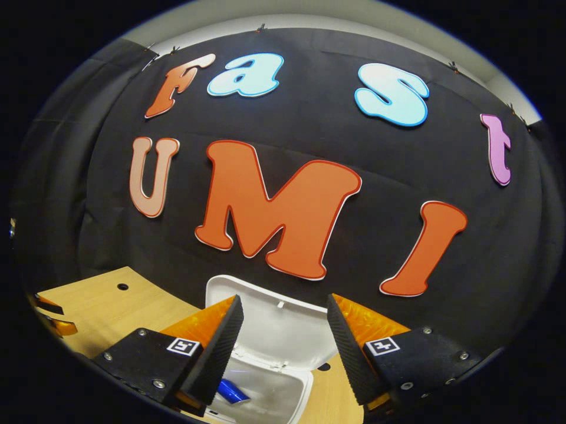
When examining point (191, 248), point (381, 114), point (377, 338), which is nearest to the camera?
point (377, 338)

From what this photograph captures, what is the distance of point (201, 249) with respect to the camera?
439 millimetres

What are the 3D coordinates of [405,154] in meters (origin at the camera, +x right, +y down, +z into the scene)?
(0.236, -0.127, 0.292)

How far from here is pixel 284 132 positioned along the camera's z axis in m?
0.337

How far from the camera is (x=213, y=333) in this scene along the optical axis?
3.23 inches

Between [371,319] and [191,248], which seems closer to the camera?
[371,319]

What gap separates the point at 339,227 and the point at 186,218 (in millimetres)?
362

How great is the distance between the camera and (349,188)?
325 mm

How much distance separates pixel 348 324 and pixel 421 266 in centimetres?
34.8

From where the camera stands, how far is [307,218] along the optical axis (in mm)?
351

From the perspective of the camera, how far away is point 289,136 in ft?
1.103

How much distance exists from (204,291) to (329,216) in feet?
1.409

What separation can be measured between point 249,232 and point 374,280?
293 mm

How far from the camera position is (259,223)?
377 mm

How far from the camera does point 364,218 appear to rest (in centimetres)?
33.1

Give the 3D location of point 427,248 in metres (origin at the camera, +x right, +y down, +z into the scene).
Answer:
(0.306, 0.086, 0.305)

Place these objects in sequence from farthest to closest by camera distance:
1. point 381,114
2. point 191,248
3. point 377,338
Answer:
point 191,248 > point 381,114 > point 377,338

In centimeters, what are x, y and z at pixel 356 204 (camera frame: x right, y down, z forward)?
(13.6, -1.6, 32.9)

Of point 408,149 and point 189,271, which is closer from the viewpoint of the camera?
point 408,149

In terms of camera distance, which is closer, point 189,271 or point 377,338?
point 377,338

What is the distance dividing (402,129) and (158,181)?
0.606 metres

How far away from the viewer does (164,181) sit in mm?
431

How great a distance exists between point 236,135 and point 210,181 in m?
0.126
